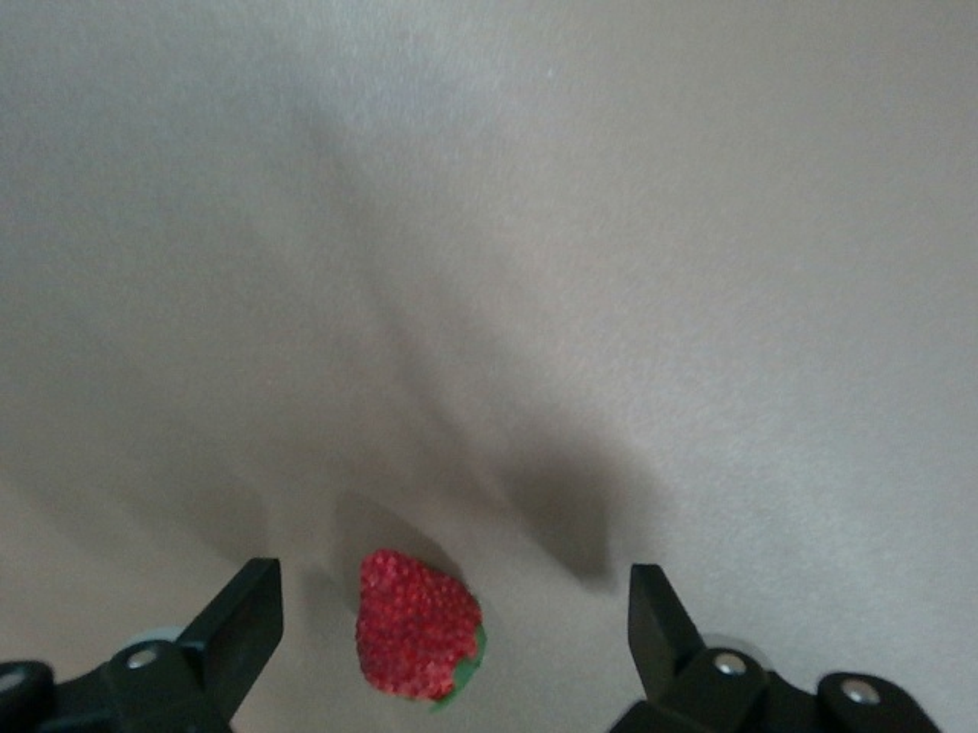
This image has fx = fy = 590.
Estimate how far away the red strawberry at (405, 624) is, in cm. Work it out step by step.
Real span ≈ 3.1 cm
Opposite edges: (358, 621), (482, 630)
Apparent span = √((482 - 358)² + (630 - 621)²) = 124 px
Depth = focal length × real span / apparent span = 590 × 3.1 / 124 = 14.8 cm
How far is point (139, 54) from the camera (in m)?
0.144
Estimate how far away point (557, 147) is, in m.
0.145
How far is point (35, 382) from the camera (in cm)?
15.4
